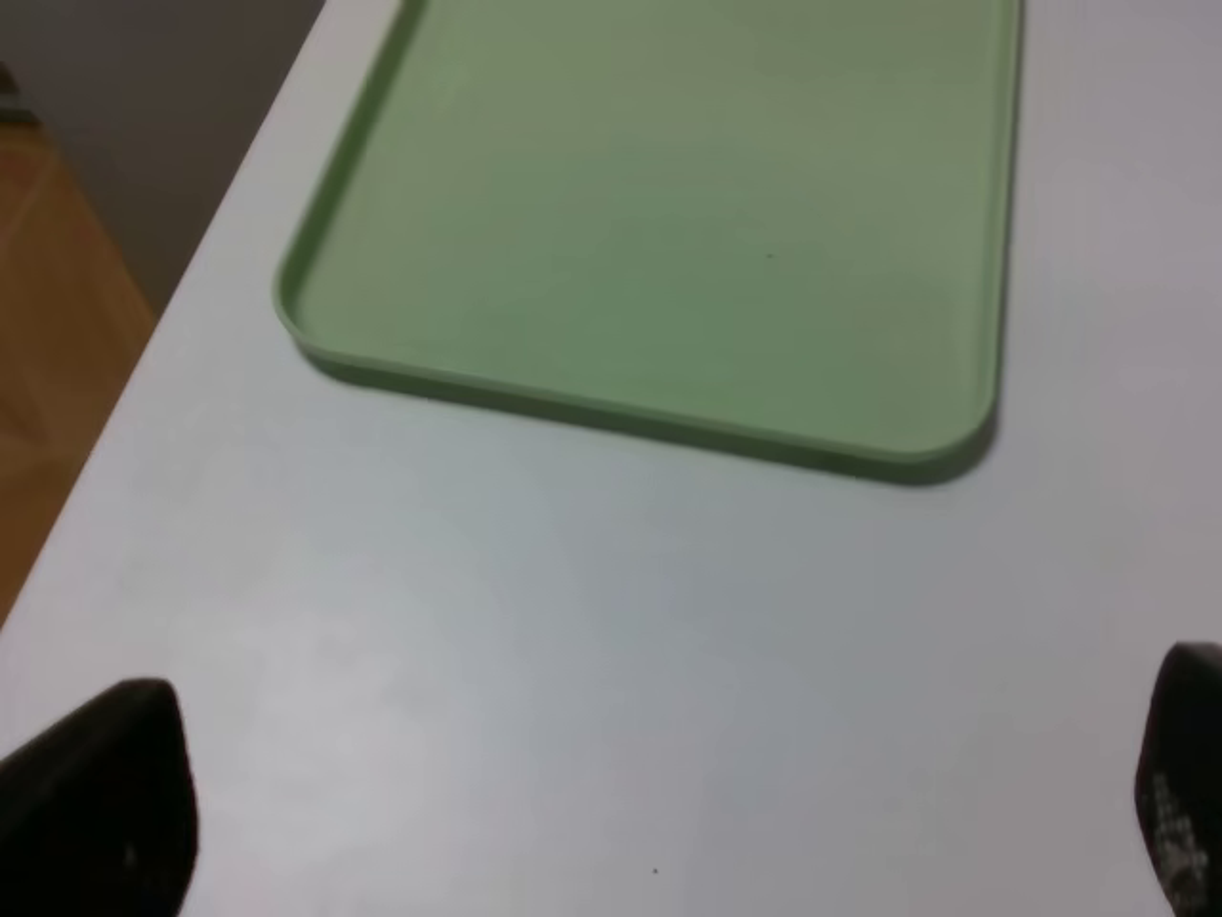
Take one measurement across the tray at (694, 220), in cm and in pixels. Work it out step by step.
Physical span ≈ 26.6 cm
Opposite edges: (315, 198), (1005, 241)
Span in pixels = √((1005 - 315)² + (241 - 198)²) = 691 px
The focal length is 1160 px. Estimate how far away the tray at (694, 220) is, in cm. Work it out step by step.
Distance = focal length · physical span / span in pixels = 1160 · 26.6 / 691 = 44.7 cm
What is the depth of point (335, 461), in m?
0.404
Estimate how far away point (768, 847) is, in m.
0.335
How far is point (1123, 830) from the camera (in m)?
0.336
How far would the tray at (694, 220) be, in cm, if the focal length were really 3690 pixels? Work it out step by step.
Distance = focal length · physical span / span in pixels = 3690 · 26.6 / 691 = 142.0 cm
